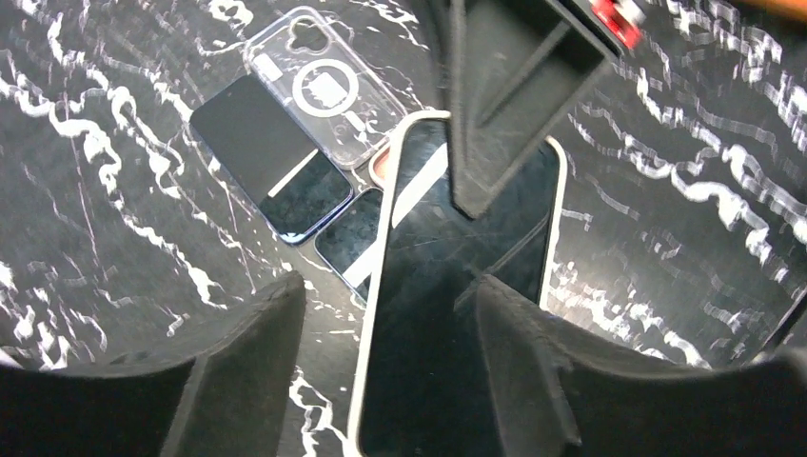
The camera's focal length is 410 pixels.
(1) If the hand keeps moving straight where it points, how far until the fingertips are level with the black phone near x=292, y=183?
Solution: about 16.0 cm
(2) The phone case near x=326, y=86, the dark phone near x=345, y=238: which is nearer to the fingertips?
Solution: the dark phone
(3) Left or right: which way must the jaws travel to line up with the black phone near x=292, y=183?
Solution: left
